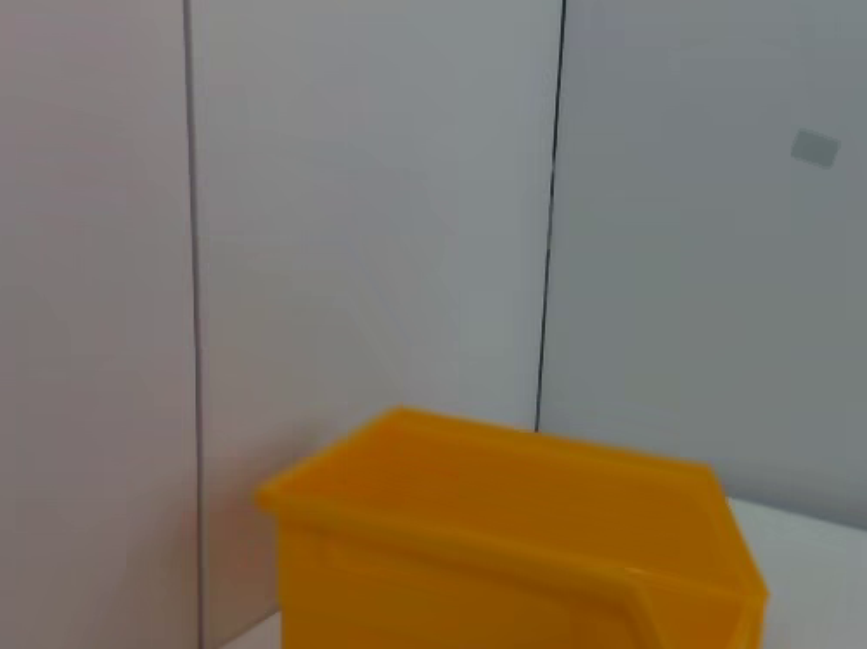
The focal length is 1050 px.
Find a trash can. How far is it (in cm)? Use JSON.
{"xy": [511, 551], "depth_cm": 43.8}
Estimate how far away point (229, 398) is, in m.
0.54
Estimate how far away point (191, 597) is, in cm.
54.7
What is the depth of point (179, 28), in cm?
46.3
